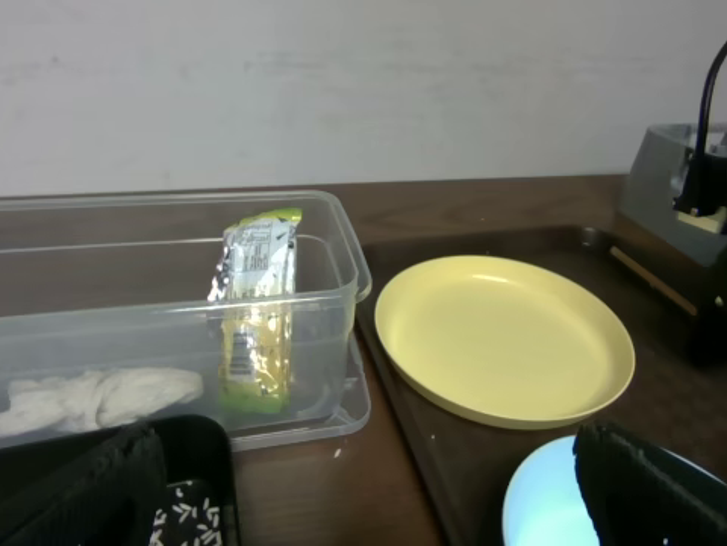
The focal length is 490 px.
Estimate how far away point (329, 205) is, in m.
0.327
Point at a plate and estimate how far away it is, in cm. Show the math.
Pixel: (509, 346)
Edge pixels: (377, 304), (629, 381)
Apparent span = √((629 − 377)² + (381 − 304)²) = 264 px
True span ≈ 18.0 cm
Depth = focal length × true span ÷ apparent span = 490 × 18.0 ÷ 264 = 33.4 cm
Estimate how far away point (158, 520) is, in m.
0.240
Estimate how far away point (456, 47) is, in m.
0.561
